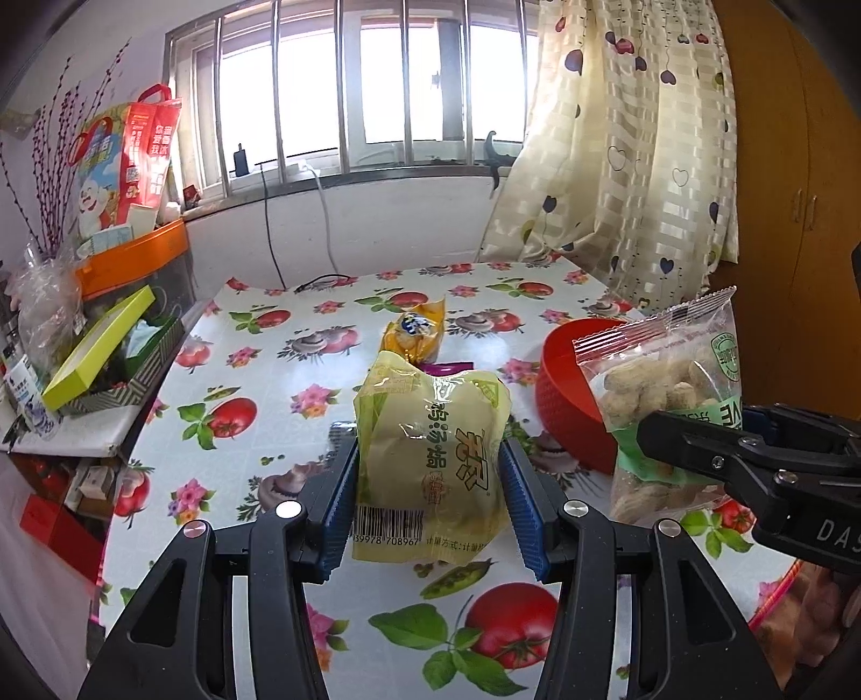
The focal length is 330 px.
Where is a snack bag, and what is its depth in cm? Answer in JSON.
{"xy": [429, 499], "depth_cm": 9.8}
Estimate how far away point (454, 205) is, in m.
0.691
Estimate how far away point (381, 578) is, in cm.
19.9
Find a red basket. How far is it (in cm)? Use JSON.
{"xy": [569, 414], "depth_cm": 26.7}
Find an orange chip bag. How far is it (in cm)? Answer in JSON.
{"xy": [414, 336], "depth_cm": 37.7}
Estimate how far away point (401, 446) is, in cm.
10.3
